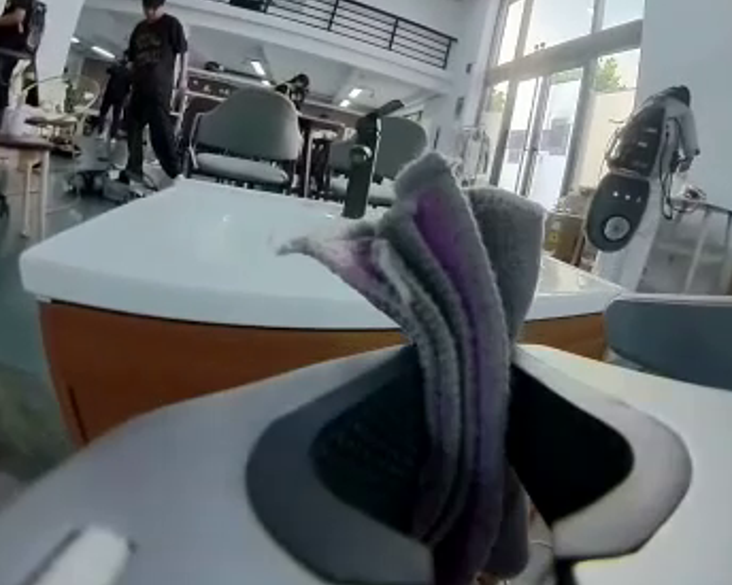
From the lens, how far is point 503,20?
13.370 ft

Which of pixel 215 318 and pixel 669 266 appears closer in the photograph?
pixel 215 318

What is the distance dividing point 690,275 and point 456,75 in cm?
558.0

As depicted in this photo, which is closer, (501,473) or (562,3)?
(501,473)

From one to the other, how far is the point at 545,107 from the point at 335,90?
416.8cm

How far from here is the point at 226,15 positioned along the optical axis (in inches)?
167.08

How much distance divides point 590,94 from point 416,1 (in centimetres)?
410.6

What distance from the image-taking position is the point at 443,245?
3.14 inches

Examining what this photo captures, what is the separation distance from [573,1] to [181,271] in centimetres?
539.7

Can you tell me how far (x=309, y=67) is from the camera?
5209mm

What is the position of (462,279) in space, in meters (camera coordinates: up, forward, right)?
(0.003, 0.080, 0.024)

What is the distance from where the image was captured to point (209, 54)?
4.780m

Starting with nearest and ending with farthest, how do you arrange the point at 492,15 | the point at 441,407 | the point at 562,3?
the point at 441,407
the point at 562,3
the point at 492,15

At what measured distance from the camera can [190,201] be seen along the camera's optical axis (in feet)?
1.419

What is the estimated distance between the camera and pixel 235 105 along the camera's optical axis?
1153mm

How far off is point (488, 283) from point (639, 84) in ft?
11.393

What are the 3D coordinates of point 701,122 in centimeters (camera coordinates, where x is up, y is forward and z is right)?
(116.5, 134.8, 254.6)

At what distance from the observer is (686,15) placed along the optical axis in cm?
112.7

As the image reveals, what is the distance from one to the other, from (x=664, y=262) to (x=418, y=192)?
104.88 inches

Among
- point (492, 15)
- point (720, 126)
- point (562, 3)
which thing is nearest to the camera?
point (720, 126)

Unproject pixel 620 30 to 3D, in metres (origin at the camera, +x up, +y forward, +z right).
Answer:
(2.819, 1.993, 2.713)

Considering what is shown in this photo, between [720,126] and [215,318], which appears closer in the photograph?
[215,318]

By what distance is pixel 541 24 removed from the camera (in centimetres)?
324.1
